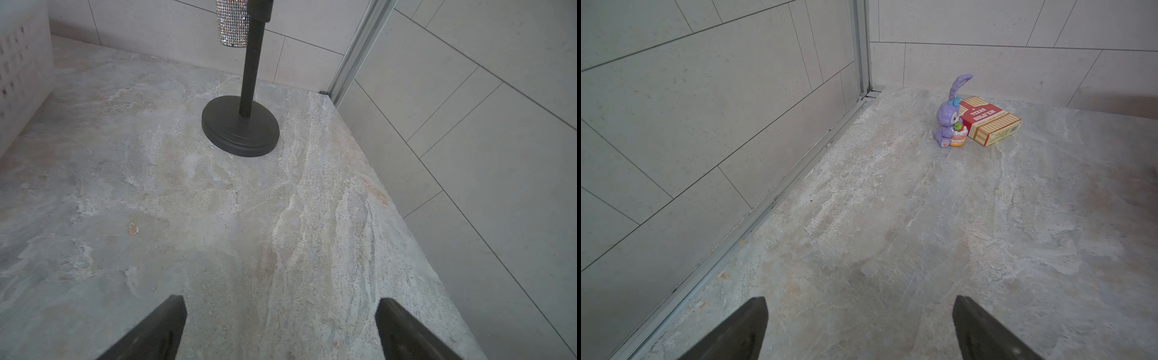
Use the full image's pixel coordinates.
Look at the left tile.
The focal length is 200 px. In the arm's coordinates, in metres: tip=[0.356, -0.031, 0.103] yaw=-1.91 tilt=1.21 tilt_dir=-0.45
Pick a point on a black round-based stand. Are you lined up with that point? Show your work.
Black round-based stand: at (241, 127)
Going straight down, the gripper lands at: (250, 335)
Offset right in the picture ≈ -0.043 m
Offset up in the picture ≈ 0.217 m
Picture right, in the arm's axes = (cos(yaw), sin(yaw)) = (cos(-1.91), sin(-1.91)) = (-0.333, -0.943)
Picture up, in the arm's axes = (-sin(yaw), cos(yaw)) = (0.943, -0.333)
Move = offset right × picture right + offset up × picture up = -0.043 × (-0.333, -0.943) + 0.217 × (0.943, -0.333) = (0.219, -0.032) m
Goal = tip + move = (0.356, -0.031) + (0.219, -0.032) = (0.575, -0.063) m
Distance to move = √(0.219² + (-0.032)²) = 0.221 m
Lined up (within 0.02 m)? 0.221 ≥ 0.02, so no
